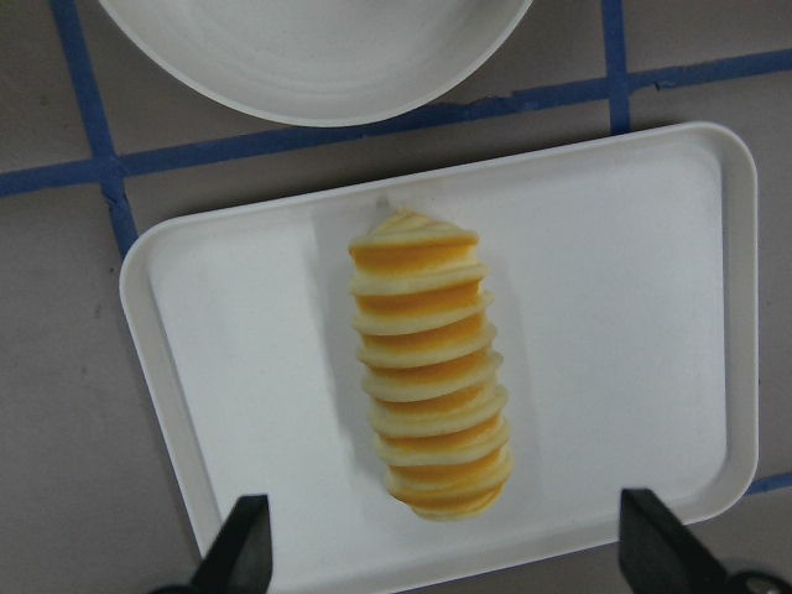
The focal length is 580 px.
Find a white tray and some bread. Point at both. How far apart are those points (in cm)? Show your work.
White tray: pixel (618, 309), depth ≈ 29.9 cm
Bread: pixel (427, 383), depth ≈ 25.4 cm
Gap across the image ≈ 10.6 cm
Depth gap = 29.9 - 25.4 = 4.5 cm
Straight-line distance = sqrt(gap across the image^2 + depth gap^2) = sqrt(10.6^2 + 4.5^2) = 11.5 cm
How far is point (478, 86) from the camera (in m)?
0.265
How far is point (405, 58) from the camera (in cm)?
25.1
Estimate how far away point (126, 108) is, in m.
0.253
